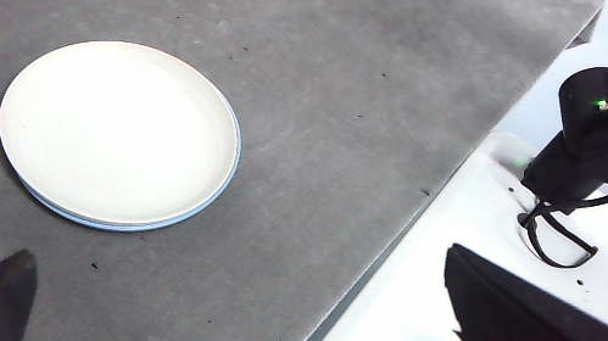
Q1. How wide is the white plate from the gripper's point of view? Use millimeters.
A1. ~210 millimeters

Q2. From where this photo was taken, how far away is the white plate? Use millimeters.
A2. ~503 millimeters

